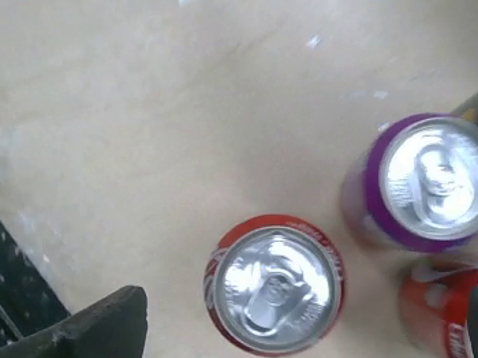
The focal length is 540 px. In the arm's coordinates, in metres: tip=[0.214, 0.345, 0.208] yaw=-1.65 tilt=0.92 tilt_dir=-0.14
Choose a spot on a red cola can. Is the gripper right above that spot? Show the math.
Red cola can: at (276, 272)
Spot straight below the gripper: (294, 281)
Error right in the image ≈ -0.007 m
Error up in the image ≈ 0.003 m
Image right, in the arm's axes = (cos(yaw), sin(yaw)) = (cos(-1.65), sin(-1.65)) = (-0.079, -0.997)
Image up, in the arm's axes = (-sin(yaw), cos(yaw)) = (0.997, -0.079)
Move = error right × image right + error up × image up = -0.007 × (-0.079, -0.997) + 0.003 × (0.997, -0.079) = (0.004, 0.007) m
Target = tip + move = (0.214, 0.345) + (0.004, 0.007) = (0.218, 0.352) m
Distance to move = √(0.004² + 0.007²) = 0.008 m
Lined up (within 0.02 m)? 0.008 < 0.02, so yes
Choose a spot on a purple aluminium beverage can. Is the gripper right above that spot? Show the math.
Purple aluminium beverage can: at (425, 190)
Spot straight below the gripper: (294, 281)
Error right in the image ≈ 0.058 m
Error up in the image ≈ 0.039 m
Image right, in the arm's axes = (cos(yaw), sin(yaw)) = (cos(-1.65), sin(-1.65)) = (-0.079, -0.997)
Image up, in the arm's axes = (-sin(yaw), cos(yaw)) = (0.997, -0.079)
Move = error right × image right + error up × image up = 0.058 × (-0.079, -0.997) + 0.039 × (0.997, -0.079) = (0.034, -0.061) m
Target = tip + move = (0.214, 0.345) + (0.034, -0.061) = (0.248, 0.284) m
Distance to move = √(0.034² + (-0.061)²) = 0.070 m
Lined up (within 0.02 m)? 0.070 ≥ 0.02, so no
